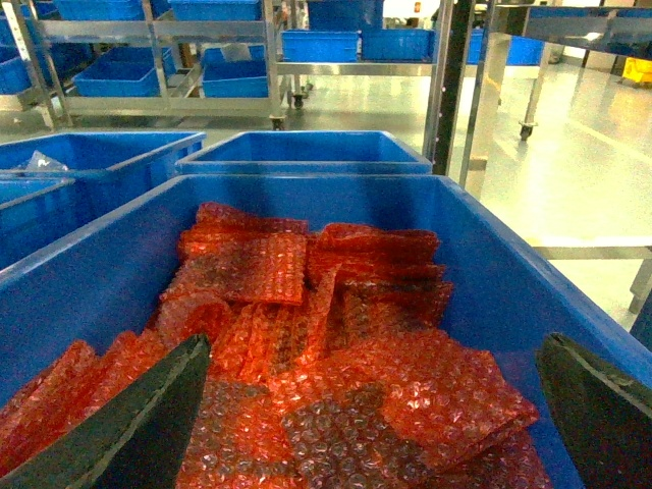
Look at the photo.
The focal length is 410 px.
L/R offset to the bin seen at 489,256 from the tips? Answer: Right: 11 centimetres.
